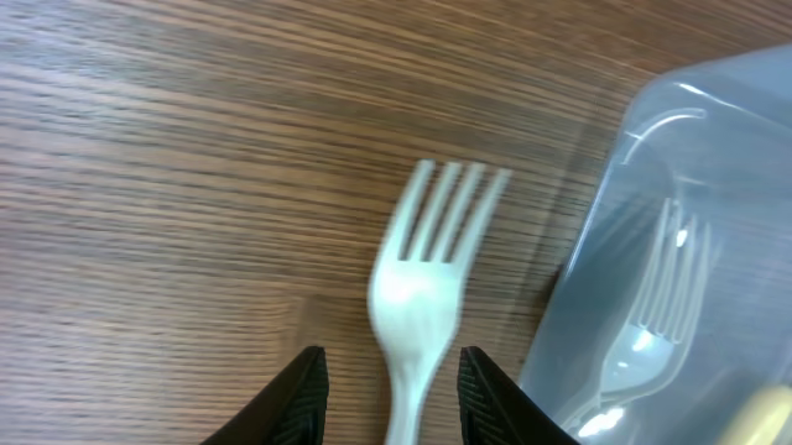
**Question:** Is the container at 699,162 on the gripper's line, within 44 millimetres?
**Answer:** no

**Question:** Is the white fork at 418,273 on the gripper's line, within 30 millimetres?
**Answer:** yes

**Question:** What forward distance along the gripper's axis separates the fingertips from the container at 699,162? Answer in millimetres.
**Answer:** 52 millimetres

